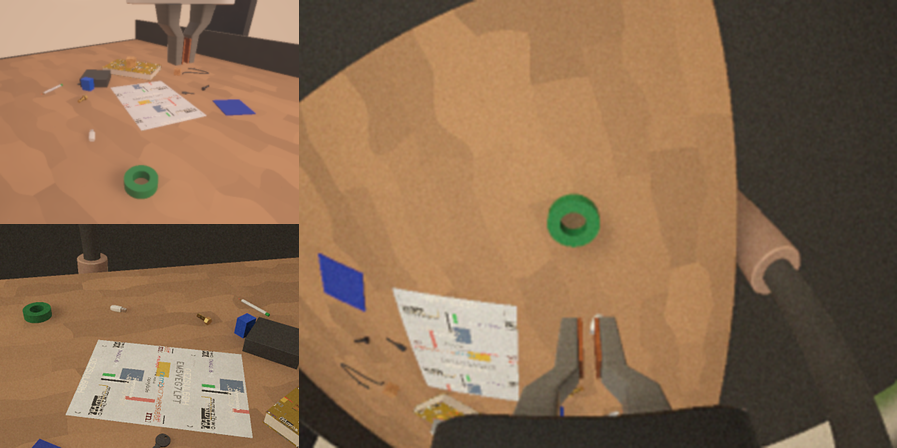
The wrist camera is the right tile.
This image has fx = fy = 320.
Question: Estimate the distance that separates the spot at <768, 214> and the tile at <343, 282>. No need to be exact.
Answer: approx. 167 cm

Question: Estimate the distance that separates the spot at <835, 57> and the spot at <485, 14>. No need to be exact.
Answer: approx. 158 cm

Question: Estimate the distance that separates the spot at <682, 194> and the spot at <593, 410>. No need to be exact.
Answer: approx. 53 cm

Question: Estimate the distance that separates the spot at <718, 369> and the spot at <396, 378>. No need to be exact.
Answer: approx. 71 cm

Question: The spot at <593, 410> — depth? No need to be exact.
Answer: approx. 63 cm

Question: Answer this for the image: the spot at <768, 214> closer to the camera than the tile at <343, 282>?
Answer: no

